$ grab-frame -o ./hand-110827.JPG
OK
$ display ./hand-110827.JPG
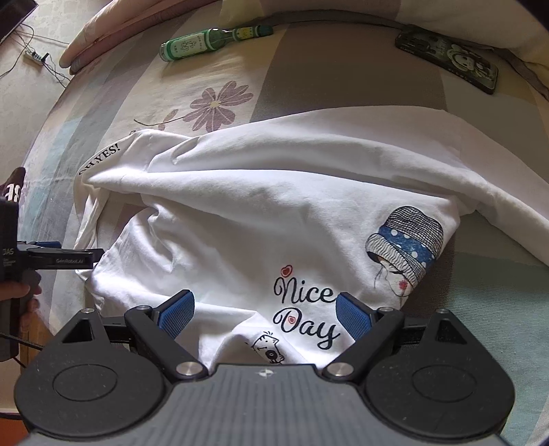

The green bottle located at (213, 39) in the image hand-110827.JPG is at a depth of 36.8 cm.
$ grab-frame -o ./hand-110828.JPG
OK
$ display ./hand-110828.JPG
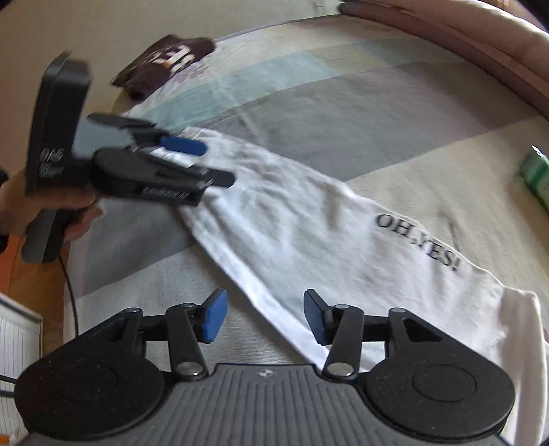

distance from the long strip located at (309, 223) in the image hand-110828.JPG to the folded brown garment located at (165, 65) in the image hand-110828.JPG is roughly 61.3 cm
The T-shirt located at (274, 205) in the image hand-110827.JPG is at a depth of 19.8 cm.
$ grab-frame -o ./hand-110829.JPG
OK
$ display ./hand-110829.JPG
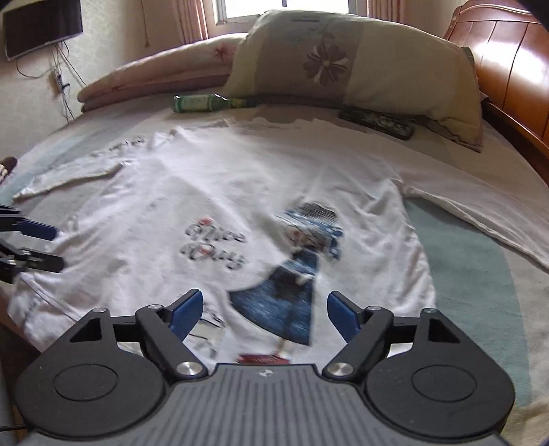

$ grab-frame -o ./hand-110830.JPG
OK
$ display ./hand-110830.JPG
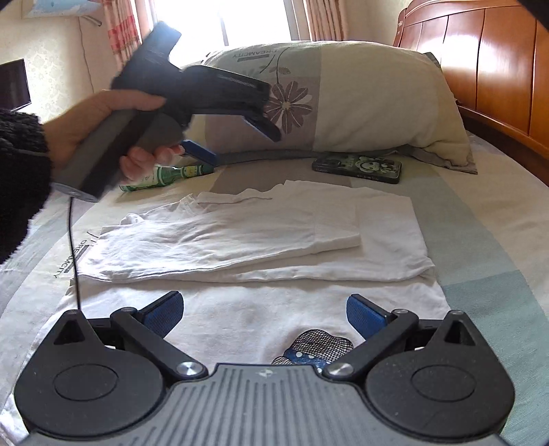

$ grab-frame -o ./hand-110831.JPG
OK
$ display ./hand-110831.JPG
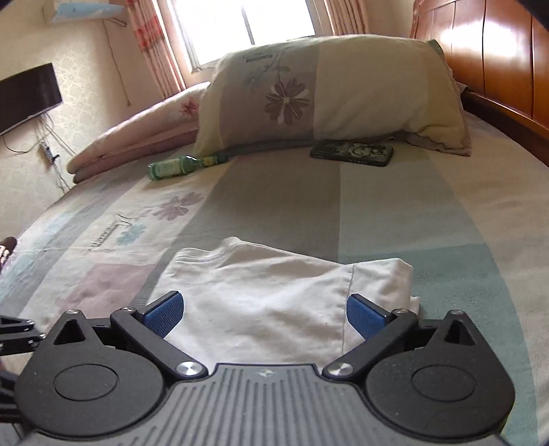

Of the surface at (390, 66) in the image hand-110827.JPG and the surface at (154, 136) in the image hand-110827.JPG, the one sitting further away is the surface at (154, 136) in the image hand-110827.JPG.
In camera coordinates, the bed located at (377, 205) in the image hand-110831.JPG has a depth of 31.5 cm.
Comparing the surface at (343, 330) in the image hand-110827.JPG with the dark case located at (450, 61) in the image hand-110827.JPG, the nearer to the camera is the surface at (343, 330) in the image hand-110827.JPG.
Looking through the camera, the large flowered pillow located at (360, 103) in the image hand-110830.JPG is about 41.0 cm away.
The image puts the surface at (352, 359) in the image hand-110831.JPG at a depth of 6.1 cm.
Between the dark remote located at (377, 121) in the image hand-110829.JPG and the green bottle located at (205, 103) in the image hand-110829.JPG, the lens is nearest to the dark remote.
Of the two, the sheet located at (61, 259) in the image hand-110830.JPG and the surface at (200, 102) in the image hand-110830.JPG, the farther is the sheet located at (61, 259) in the image hand-110830.JPG.
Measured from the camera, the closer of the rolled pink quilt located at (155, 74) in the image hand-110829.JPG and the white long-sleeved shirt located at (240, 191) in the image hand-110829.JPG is the white long-sleeved shirt.
